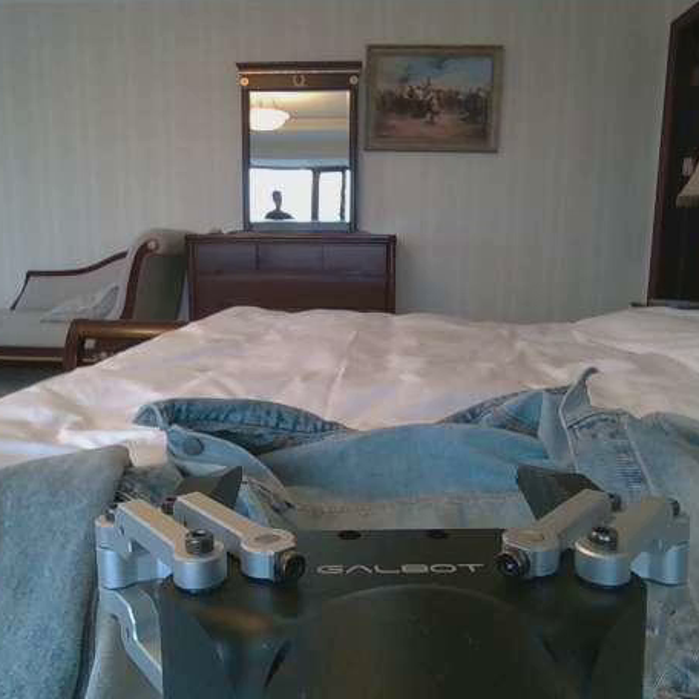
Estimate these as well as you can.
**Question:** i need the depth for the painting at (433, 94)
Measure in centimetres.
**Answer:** 359.5cm

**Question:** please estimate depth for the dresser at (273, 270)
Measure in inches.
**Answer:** 131.1in

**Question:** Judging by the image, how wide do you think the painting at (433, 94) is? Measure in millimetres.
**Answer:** 783mm

